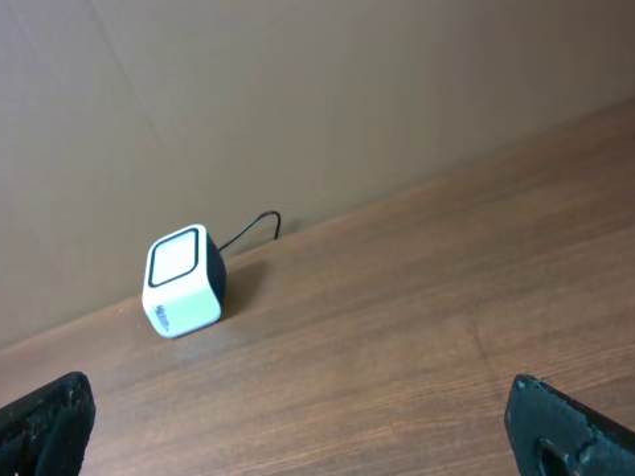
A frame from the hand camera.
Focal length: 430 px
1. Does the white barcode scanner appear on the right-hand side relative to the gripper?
nope
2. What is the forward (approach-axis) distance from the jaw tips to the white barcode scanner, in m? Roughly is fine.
approximately 0.39 m
